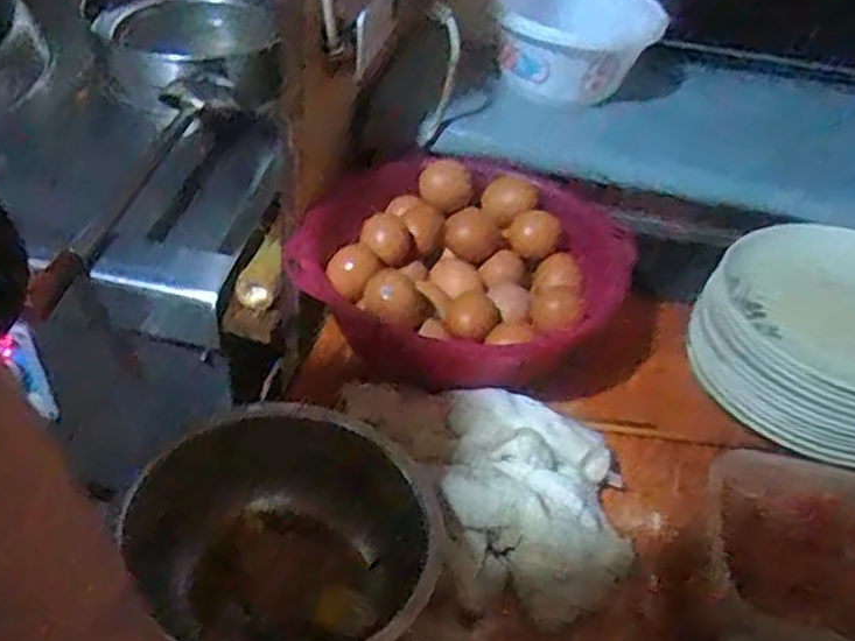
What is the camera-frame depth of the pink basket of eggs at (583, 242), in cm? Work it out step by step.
Opposite edges: (284, 242), (622, 307)
Physical size across the line of sight ≈ 30.5 cm
Size in the image = sqrt((622 - 284)^2 + (307 - 242)^2) = 344 px
Focal length ≈ 780 px
Distance = focal length * physical size / size in the image = 780 * 30.5 / 344 = 69.2 cm
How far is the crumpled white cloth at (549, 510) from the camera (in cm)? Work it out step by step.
Opposite edges: (540, 402), (540, 626)
Physical size across the line of sight ≈ 16.8 cm
Size in the image = 626 - 402 = 224 px
Distance = focal length * physical size / size in the image = 780 * 16.8 / 224 = 58.5 cm
